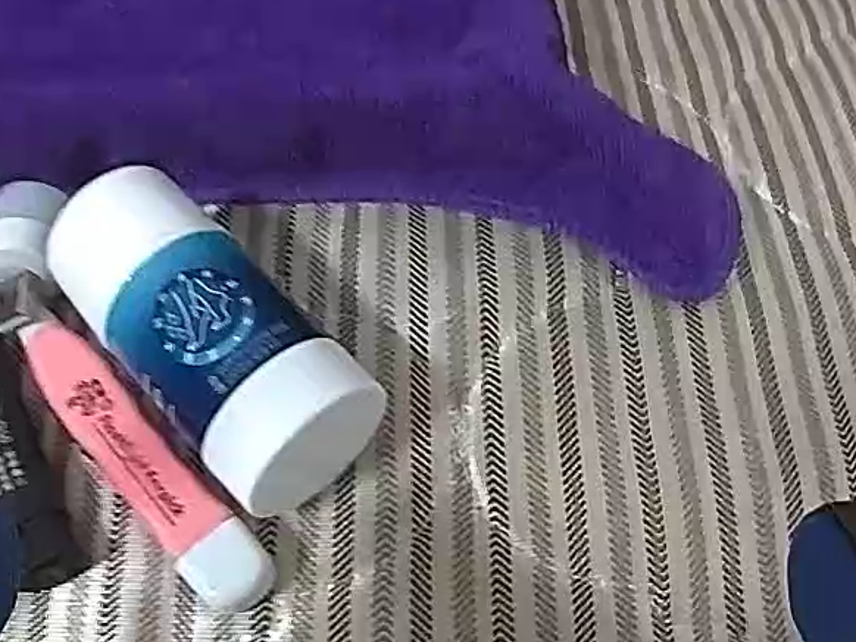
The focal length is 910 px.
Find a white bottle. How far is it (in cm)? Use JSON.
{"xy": [277, 409], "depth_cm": 15.8}
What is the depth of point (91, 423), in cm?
17.9
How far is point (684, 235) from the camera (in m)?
0.197
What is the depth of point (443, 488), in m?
0.182
